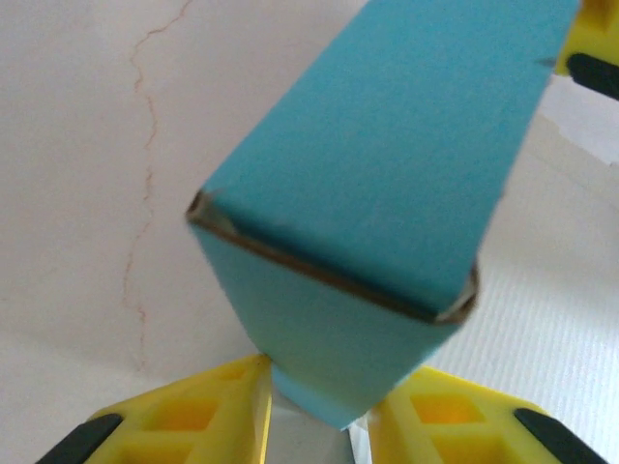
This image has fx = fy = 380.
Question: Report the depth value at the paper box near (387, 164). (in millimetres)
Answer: Looks like 41mm.

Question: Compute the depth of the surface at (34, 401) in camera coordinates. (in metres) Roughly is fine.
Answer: I'd say 0.13m.

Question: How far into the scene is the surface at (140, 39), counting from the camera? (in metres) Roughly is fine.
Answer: Its depth is about 0.21m.

